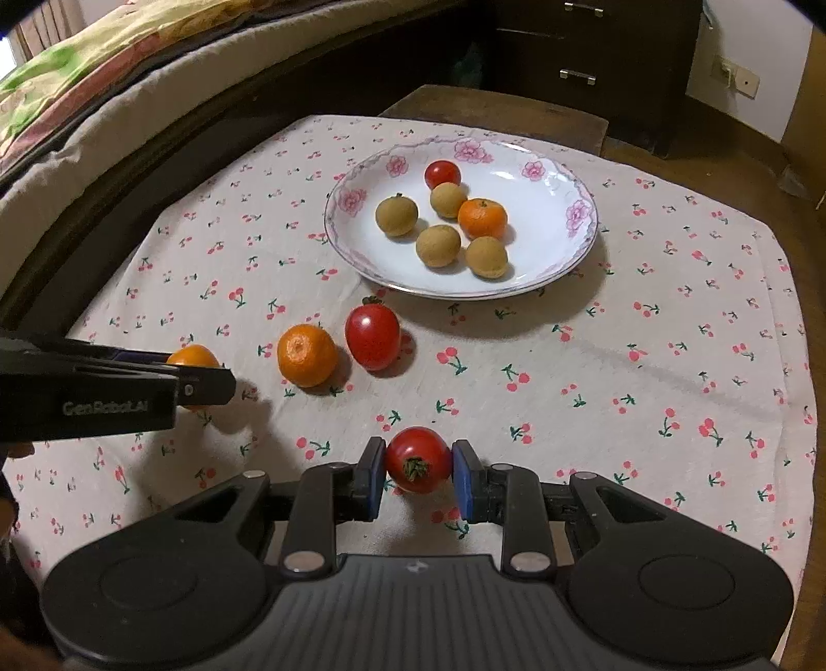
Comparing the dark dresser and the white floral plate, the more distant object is the dark dresser.
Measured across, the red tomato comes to 2.4 cm.
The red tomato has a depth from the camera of 13.4 cm.
